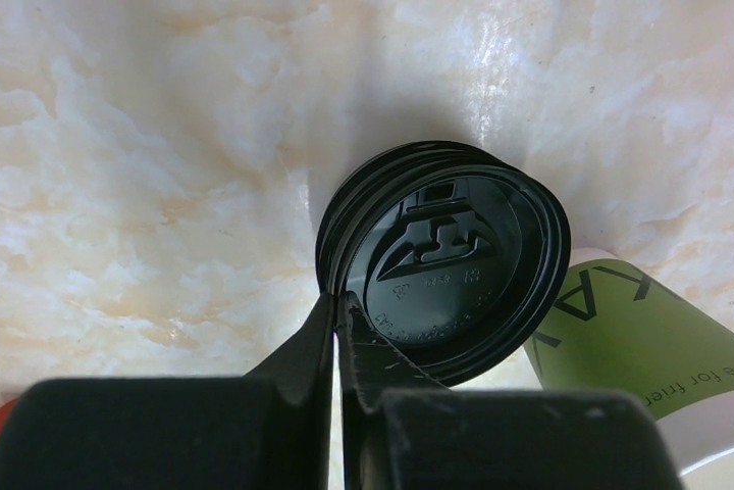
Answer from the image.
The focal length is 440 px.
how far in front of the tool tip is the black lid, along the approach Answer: 2.7cm.
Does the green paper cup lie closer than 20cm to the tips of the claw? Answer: Yes.
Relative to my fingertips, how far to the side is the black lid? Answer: Right 4.0cm.
